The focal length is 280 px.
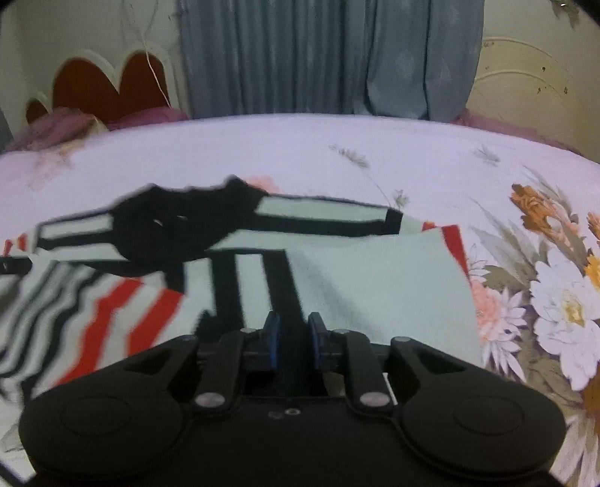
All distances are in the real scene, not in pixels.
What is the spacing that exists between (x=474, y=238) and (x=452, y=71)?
1.346 m

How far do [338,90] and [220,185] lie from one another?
1.246m

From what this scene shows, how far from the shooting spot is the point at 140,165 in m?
0.315

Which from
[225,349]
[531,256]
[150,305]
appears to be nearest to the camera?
[225,349]

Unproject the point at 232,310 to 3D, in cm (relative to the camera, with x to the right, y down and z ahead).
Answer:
(-3.8, 3.3, 16.6)

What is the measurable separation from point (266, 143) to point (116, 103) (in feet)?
5.164

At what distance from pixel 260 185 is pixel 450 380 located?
0.245 m

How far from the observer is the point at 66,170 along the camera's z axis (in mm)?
340

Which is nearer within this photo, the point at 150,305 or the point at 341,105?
the point at 150,305

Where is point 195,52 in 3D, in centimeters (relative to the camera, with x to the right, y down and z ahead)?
(-50.2, -103.2, 107.3)

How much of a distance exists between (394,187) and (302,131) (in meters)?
0.164

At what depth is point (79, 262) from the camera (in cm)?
20.2

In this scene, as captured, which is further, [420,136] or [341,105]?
[341,105]

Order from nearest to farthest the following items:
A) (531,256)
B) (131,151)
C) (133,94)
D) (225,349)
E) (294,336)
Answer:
(225,349) → (294,336) → (531,256) → (131,151) → (133,94)

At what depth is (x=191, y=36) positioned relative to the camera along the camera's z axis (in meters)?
1.011

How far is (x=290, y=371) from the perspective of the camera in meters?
0.130

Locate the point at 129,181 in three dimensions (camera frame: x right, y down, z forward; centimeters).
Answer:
(-19.9, -9.0, 28.9)

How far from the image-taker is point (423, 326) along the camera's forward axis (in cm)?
15.5

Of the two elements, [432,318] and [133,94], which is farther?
[133,94]

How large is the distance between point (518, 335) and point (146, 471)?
0.227 metres

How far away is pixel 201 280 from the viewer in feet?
0.595

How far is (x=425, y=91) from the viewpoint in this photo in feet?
3.638

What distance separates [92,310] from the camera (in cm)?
15.7
